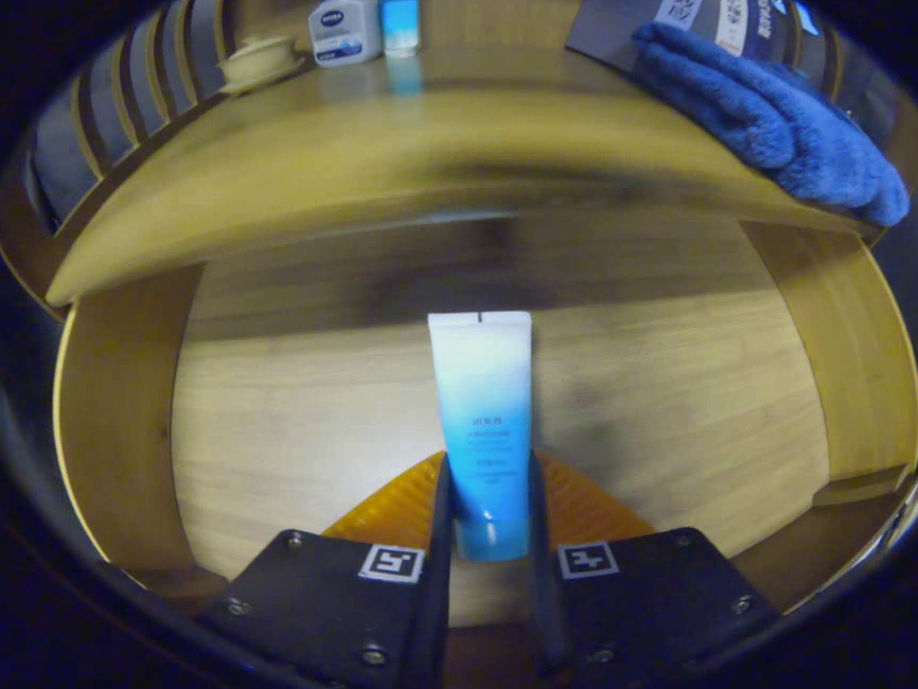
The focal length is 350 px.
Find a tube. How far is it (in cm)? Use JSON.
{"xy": [496, 493], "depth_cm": 12.1}
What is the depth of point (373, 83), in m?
0.159
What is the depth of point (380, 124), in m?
0.120
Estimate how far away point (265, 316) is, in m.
0.202
